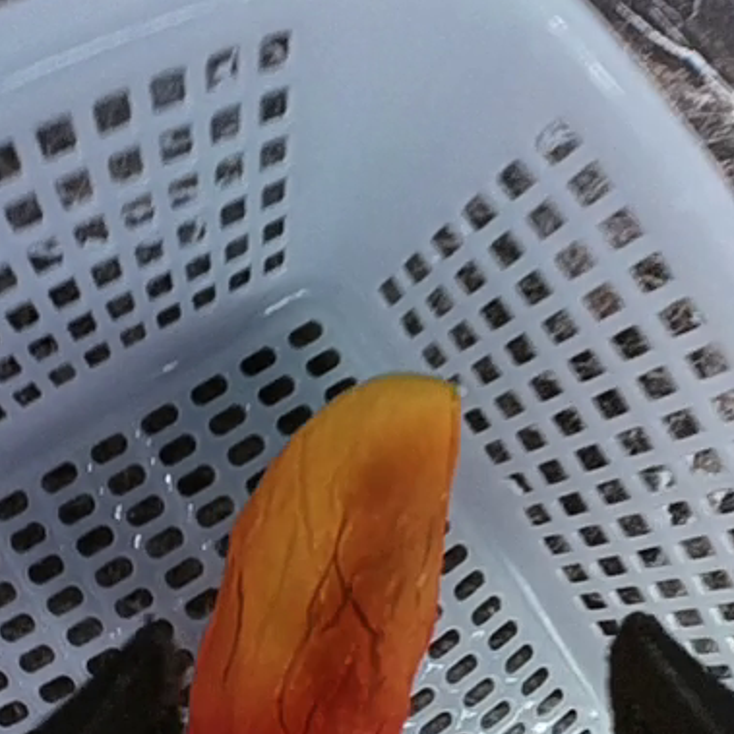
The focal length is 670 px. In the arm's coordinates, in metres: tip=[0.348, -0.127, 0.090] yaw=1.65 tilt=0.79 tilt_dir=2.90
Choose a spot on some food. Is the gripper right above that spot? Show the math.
Food: at (318, 632)
Going straight down, the gripper lands at: (358, 632)
Gap right in the image ~ -0.008 m
Gap up in the image ~ 0.001 m
Image right, in the arm's axes = (cos(yaw), sin(yaw)) = (cos(1.65), sin(1.65)) = (-0.079, 0.997)
Image up, in the arm's axes = (-sin(yaw), cos(yaw)) = (-0.997, -0.079)
Move = gap right * image right + gap up * image up = -0.008 * (-0.079, 0.997) + 0.001 * (-0.997, -0.079) = (0.000, -0.008) m
New position = tip + move = (0.348, -0.127) + (0.000, -0.008) = (0.348, -0.135) m
Distance to move = sqrt(0.000**2 + (-0.008)**2) = 0.008 m
Lined up (within 0.02 m)? 0.008 < 0.02, so yes
